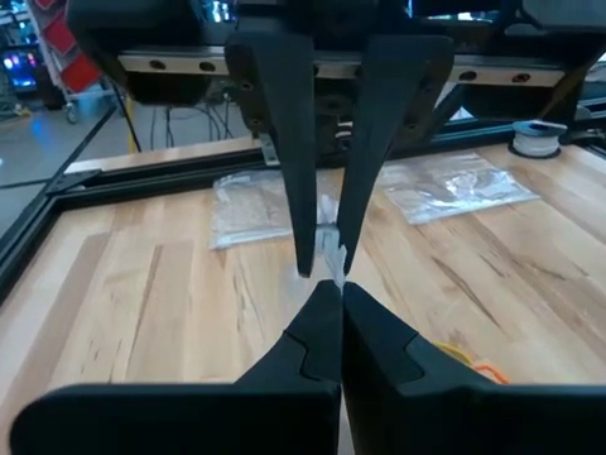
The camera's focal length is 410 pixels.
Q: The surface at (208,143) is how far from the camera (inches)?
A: 27.6 inches
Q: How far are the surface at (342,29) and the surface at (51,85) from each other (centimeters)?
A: 432.5 centimeters
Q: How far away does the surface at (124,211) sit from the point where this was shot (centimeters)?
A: 52.9 centimeters
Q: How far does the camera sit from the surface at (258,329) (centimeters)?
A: 33.6 centimeters
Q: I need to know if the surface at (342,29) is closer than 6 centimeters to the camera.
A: No
